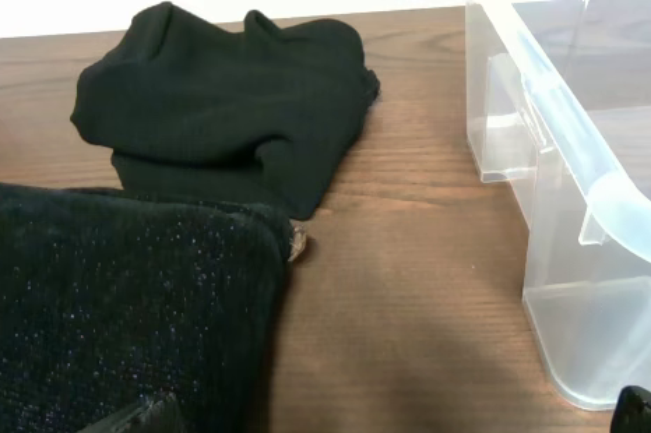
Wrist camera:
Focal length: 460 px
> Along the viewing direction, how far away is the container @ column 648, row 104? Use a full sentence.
Along the camera's viewing axis, the container is 38 centimeters out.
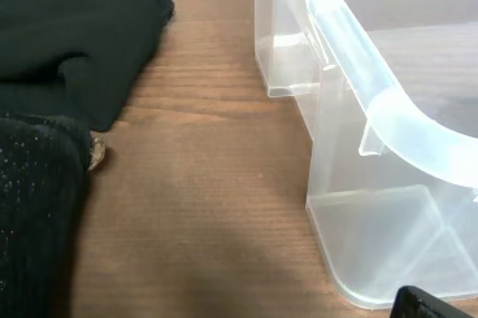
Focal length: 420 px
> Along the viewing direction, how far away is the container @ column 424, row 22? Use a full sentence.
Along the camera's viewing axis, the container is 37 centimeters out.
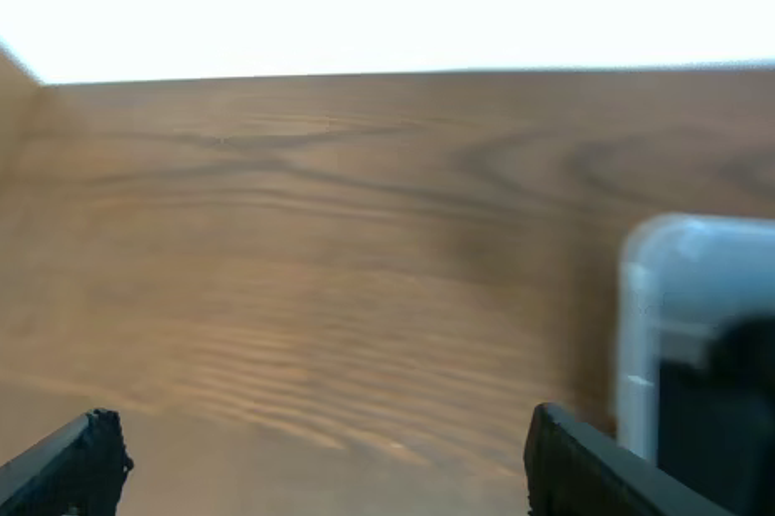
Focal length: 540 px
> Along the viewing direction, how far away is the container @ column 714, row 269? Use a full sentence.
Along the camera's viewing axis, the container is 30 centimeters out.
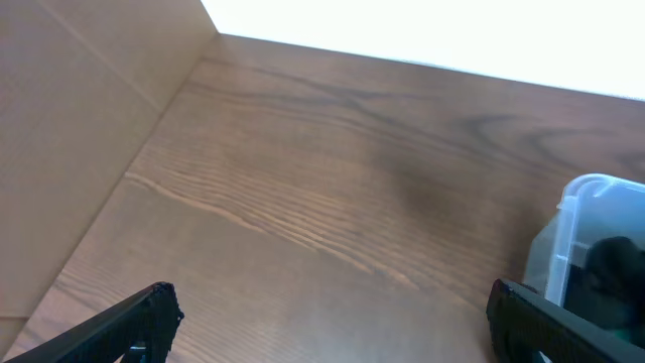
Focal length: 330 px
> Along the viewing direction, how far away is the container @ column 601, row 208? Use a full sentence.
Along the camera's viewing axis, the container is 32 centimeters out.
